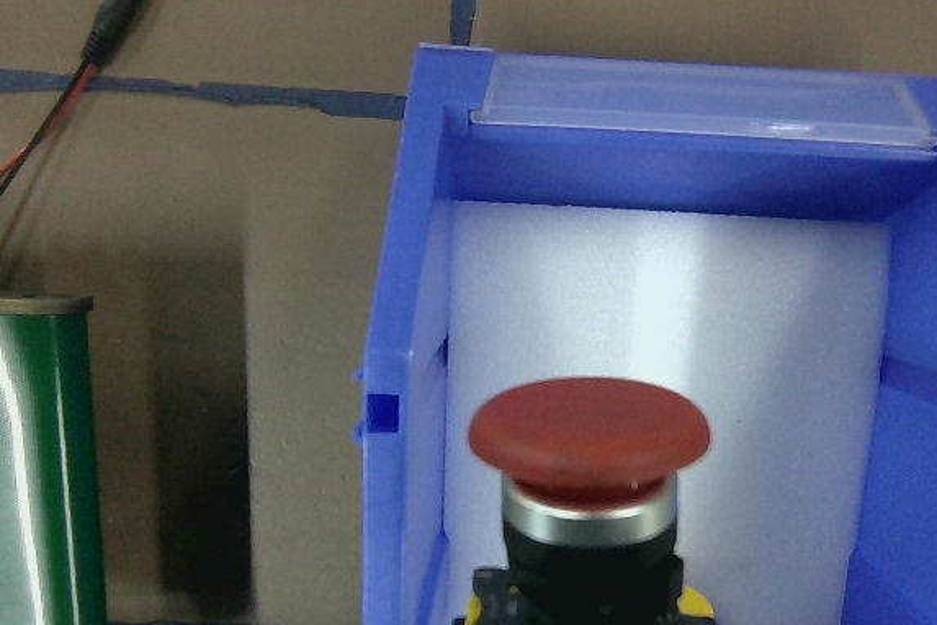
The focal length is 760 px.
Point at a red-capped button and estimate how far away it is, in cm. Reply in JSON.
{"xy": [579, 439], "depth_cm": 12.8}
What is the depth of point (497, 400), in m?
0.147
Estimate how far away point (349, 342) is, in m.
0.331
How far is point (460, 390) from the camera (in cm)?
30.5
